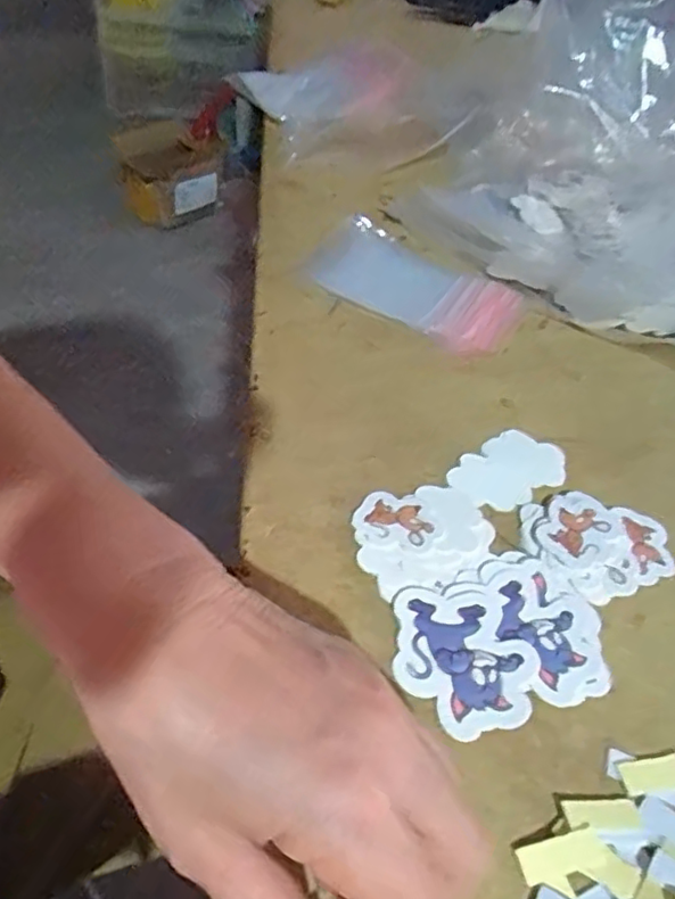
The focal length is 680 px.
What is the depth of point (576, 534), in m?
0.316
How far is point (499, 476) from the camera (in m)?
0.344
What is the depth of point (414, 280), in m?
0.436
